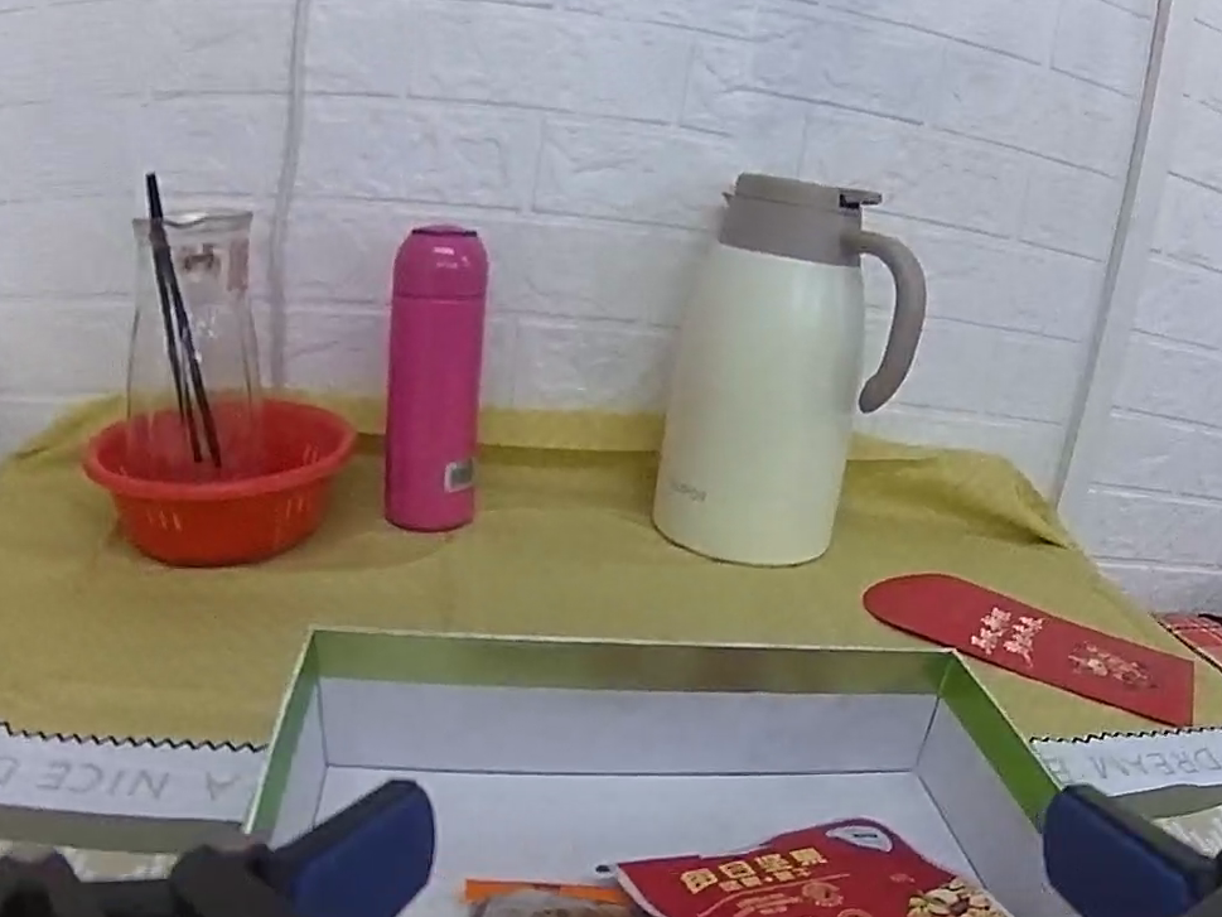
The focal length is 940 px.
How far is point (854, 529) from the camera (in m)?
0.718
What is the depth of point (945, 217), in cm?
68.9
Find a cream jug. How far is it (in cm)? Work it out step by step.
Location: (764, 386)
Endpoints: (728, 560), (846, 188)
Size in the image = √((846 − 728)² + (560 − 188)²) = 390 px
True size ≈ 25.7 cm
Depth = focal length × true size ÷ size in the image = 940 × 25.7 ÷ 390 = 61.9 cm
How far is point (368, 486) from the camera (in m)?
0.635
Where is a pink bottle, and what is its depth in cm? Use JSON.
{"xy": [442, 261], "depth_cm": 53.5}
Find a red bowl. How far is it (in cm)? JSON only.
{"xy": [252, 517], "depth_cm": 48.8}
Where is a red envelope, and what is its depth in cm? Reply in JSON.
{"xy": [974, 619], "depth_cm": 59.8}
